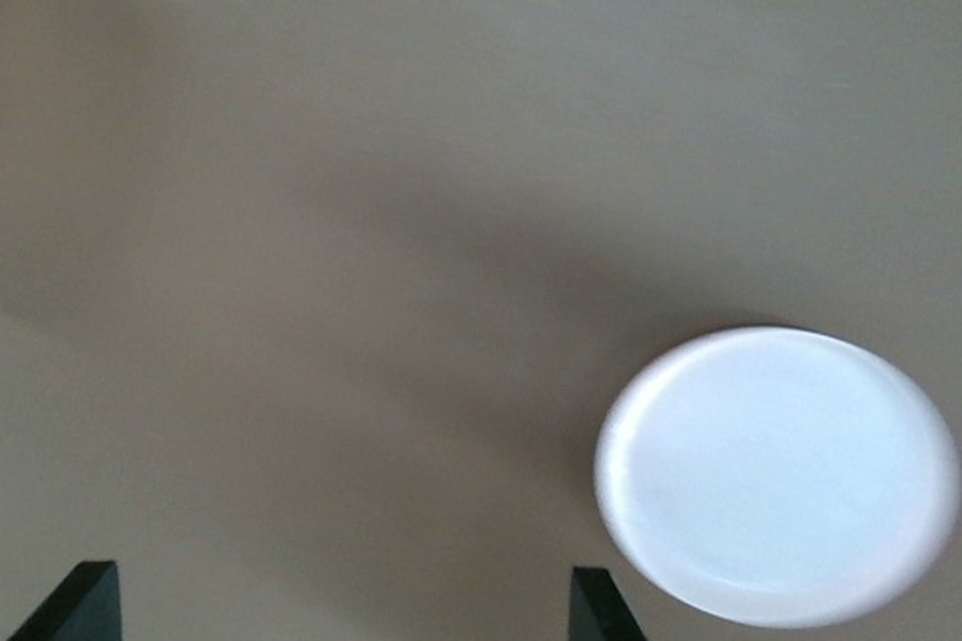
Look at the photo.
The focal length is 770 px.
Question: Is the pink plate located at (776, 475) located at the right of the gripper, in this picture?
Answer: yes

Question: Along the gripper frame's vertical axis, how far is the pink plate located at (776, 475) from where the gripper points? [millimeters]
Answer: 75 millimeters down

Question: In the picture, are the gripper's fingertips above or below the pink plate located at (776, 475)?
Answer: below

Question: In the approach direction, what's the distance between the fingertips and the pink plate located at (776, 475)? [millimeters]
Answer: about 281 millimeters

